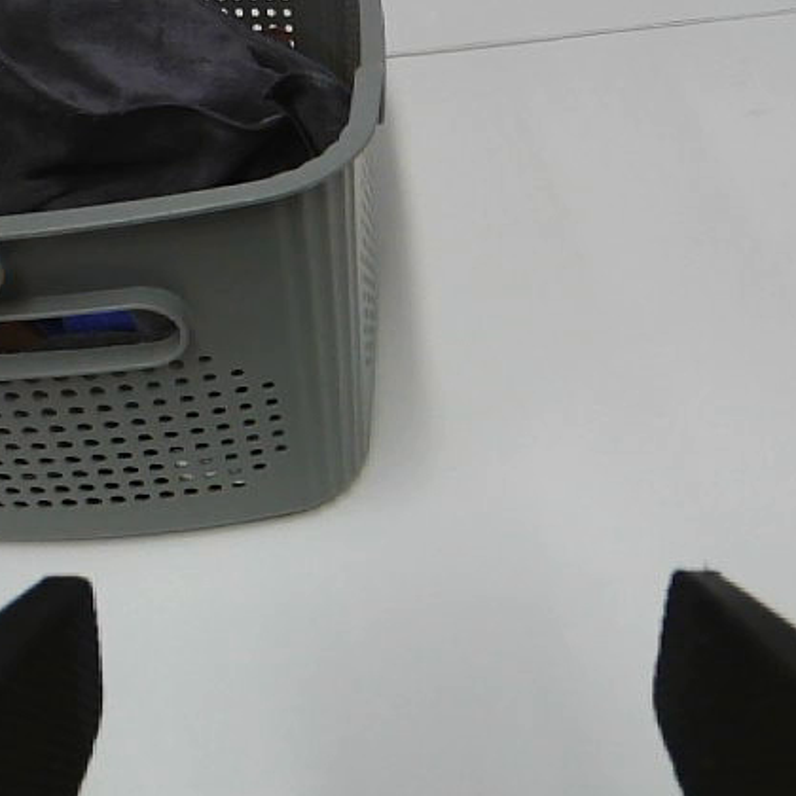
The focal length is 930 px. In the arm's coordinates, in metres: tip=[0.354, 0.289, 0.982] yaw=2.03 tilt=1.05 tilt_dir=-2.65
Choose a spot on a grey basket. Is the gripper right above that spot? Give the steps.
Grey basket: pixel (99, 438)
Spot straight below the gripper: below the image
Offset right in the image ≈ -0.113 m
Offset up in the image ≈ 0.165 m
Image right, in the arm's axes = (cos(yaw), sin(yaw)) = (cos(2.03), sin(2.03)) = (-0.443, 0.896)
Image up, in the arm's axes = (-sin(yaw), cos(yaw)) = (-0.896, -0.443)
Move = offset right × image right + offset up × image up = -0.113 × (-0.443, 0.896) + 0.165 × (-0.896, -0.443) = (-0.098, -0.174) m
Target = tip + move = (0.354, 0.289) + (-0.098, -0.174) = (0.256, 0.115) m
Length of the move = √((-0.098)² + (-0.174)²) = 0.200 m
Lined up (within 0.02 m)? 0.200 ≥ 0.02, so no
